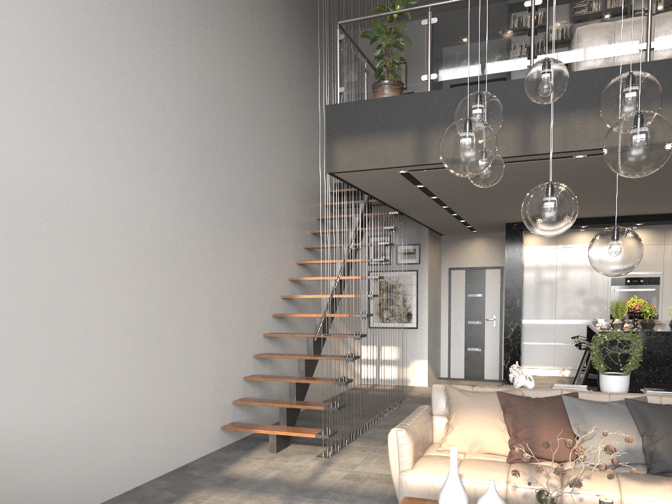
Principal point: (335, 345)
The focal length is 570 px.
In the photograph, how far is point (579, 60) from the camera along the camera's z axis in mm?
4496

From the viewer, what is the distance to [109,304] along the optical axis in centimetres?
434

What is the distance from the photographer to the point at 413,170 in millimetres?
5165

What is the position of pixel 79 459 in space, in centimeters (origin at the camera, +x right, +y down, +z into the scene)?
(-183, 81, 408)

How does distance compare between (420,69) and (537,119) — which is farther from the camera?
(420,69)

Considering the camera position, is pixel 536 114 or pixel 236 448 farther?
pixel 236 448

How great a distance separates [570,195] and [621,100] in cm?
41

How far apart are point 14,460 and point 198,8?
428 cm

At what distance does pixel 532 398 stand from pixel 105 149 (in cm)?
368

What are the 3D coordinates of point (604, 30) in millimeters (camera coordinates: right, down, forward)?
(2062, -2423, 4419)

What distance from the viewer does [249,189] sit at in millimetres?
6273

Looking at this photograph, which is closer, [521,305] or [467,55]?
[467,55]

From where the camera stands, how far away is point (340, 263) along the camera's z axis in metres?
7.26

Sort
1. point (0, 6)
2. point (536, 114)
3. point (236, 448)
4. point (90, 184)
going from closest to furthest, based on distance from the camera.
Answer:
point (0, 6) < point (90, 184) < point (536, 114) < point (236, 448)

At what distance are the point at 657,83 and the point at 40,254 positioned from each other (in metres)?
3.55

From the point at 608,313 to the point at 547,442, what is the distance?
6974mm

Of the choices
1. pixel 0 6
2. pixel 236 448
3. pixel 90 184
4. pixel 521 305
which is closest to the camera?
pixel 0 6

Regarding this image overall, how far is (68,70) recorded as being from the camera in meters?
3.92

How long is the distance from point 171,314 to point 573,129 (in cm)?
363

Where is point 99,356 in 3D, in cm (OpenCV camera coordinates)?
(-175, 8, 425)

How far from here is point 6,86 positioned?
3.49 metres

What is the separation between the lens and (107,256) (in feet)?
14.1

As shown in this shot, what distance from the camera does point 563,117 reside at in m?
4.50
